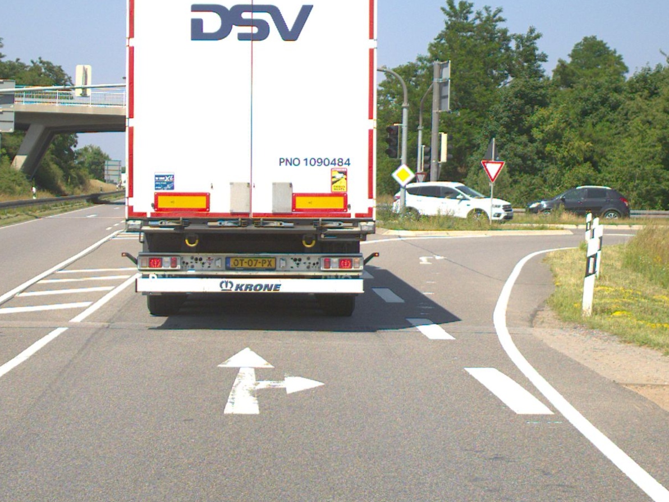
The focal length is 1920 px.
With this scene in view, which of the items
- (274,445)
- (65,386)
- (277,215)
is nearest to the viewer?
(274,445)

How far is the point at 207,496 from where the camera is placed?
30.9 ft

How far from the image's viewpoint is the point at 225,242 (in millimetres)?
21371

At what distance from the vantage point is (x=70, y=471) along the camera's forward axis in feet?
33.6

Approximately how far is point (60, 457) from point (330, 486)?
71.0 inches

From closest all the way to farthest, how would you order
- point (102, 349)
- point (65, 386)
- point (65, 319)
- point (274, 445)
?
point (274, 445), point (65, 386), point (102, 349), point (65, 319)

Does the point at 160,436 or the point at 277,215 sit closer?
the point at 160,436

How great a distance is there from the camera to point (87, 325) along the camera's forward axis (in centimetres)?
2017

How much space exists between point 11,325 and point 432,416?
27.2 ft

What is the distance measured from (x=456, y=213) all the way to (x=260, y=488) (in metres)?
54.2

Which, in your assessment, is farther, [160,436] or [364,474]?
[160,436]

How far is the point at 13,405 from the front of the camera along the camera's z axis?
13.1m

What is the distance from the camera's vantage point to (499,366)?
16327 millimetres

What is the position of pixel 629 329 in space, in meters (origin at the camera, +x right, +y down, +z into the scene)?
(3.10, 0.82, 20.32)

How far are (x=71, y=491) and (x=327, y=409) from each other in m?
3.79

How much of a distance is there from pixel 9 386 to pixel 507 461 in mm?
4996

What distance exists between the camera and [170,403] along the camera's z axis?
43.9 ft

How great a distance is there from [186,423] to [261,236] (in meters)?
10.7

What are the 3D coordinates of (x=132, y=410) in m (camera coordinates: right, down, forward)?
(-1.36, 1.07, 12.95)

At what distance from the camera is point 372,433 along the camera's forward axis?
11862mm

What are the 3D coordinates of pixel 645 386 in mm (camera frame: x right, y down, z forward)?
(2394, 1036, 14854)

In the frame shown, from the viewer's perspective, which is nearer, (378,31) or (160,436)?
(160,436)

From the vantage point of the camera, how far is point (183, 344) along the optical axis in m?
18.8
